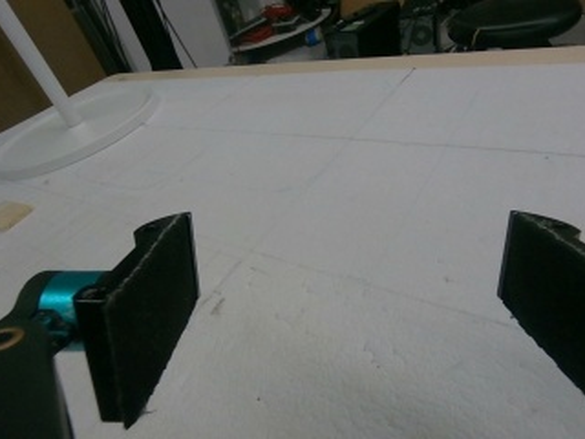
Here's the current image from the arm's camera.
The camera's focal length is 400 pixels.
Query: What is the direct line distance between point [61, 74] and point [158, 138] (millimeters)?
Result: Just about 1817 millimeters.
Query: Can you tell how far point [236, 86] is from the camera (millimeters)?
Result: 472 millimeters or so.
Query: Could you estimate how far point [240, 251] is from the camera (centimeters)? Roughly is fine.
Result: Roughly 23 centimeters.
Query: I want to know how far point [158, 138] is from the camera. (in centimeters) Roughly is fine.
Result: It's 42 centimeters away.
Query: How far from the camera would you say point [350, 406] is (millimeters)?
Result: Depth: 145 millimeters.
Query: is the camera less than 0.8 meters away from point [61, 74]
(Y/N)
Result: N.
